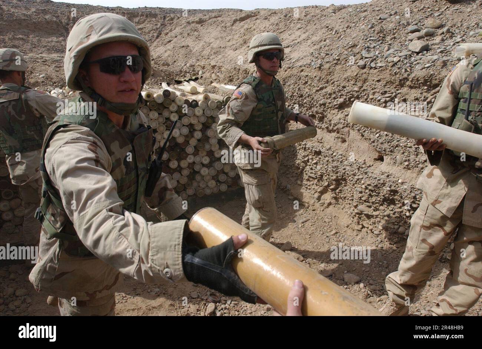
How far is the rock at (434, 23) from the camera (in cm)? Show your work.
Endpoints: (425, 22), (442, 24)
Real size ≈ 29.3 cm
Apparent size = √((442 − 425)² + (24 − 22)²) = 17 px
Focal length ≈ 320 px
Distance from the camera = focal length × real size / apparent size = 320 × 29.3 / 17 = 551.5 cm
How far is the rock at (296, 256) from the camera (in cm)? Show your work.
Endpoints: (286, 251), (304, 260)
Real size ≈ 30.1 cm
Apparent size = √((304 − 286)² + (260 − 251)²) = 20 px
Distance from the camera = focal length × real size / apparent size = 320 × 30.1 / 20 = 481.6 cm
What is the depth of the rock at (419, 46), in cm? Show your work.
Endpoints: (408, 46), (429, 46)
Real size ≈ 33.0 cm
Apparent size = 429 − 408 = 21 px
Distance from the camera = focal length × real size / apparent size = 320 × 33.0 / 21 = 502.9 cm
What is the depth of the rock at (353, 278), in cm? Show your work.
Endpoints: (343, 276), (360, 281)
Real size ≈ 23.2 cm
Apparent size = √((360 − 343)² + (281 − 276)²) = 18 px
Distance from the camera = focal length × real size / apparent size = 320 × 23.2 / 18 = 412.4 cm
